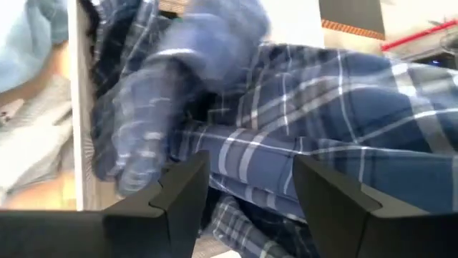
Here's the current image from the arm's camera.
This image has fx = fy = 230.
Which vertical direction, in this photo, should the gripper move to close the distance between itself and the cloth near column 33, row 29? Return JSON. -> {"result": "up"}
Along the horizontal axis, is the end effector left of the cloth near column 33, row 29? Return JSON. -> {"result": false}
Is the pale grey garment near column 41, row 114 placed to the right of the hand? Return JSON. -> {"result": false}
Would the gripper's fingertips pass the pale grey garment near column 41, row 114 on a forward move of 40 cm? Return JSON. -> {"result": true}
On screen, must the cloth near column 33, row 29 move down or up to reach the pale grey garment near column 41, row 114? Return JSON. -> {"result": "down"}
